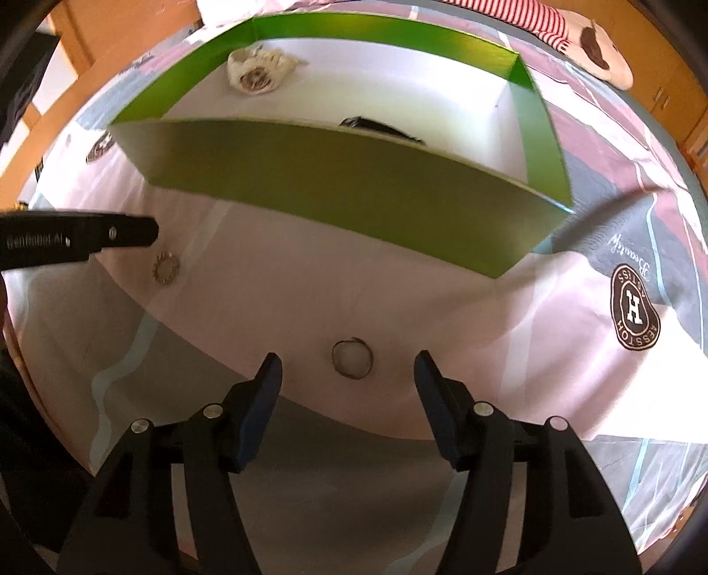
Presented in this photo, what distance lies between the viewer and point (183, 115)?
17.6cm

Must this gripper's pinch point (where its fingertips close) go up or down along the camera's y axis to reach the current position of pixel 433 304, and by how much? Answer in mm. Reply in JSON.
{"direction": "up", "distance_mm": 27}

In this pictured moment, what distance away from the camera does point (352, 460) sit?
11.5cm

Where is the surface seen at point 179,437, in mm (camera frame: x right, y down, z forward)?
(-52, 46, 62)

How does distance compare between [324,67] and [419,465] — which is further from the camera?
[324,67]

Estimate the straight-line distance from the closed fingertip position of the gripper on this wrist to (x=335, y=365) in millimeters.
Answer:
9

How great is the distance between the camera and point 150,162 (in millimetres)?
141

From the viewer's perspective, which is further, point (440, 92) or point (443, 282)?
point (440, 92)

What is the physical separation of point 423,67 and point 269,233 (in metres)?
0.225

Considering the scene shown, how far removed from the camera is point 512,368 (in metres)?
0.128

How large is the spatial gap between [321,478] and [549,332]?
0.155 meters

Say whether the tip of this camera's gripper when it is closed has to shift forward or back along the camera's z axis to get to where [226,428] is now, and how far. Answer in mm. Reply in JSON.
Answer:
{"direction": "back", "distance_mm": 62}

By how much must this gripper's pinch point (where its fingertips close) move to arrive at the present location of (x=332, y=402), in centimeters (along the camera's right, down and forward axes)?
(-1.0, 1.9, -0.4)

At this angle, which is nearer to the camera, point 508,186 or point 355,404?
point 508,186

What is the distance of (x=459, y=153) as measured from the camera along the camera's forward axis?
0.179m

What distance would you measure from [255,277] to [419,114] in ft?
0.619

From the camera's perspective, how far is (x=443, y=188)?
0.320 feet

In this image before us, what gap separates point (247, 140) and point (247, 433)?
11.7 centimetres

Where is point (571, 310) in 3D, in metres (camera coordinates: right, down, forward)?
(0.149, 0.015, 0.138)

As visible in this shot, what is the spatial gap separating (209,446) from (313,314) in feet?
0.294

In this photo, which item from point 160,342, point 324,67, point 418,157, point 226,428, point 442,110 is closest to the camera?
point 226,428

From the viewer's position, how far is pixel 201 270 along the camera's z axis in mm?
149

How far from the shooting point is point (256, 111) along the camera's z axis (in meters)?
0.198

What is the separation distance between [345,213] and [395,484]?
0.143m

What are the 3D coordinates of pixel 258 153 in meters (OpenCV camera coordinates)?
(-0.043, -0.063, 0.111)

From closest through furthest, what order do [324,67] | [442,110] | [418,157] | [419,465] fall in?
1. [418,157]
2. [419,465]
3. [442,110]
4. [324,67]

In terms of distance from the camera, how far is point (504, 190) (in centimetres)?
8.5
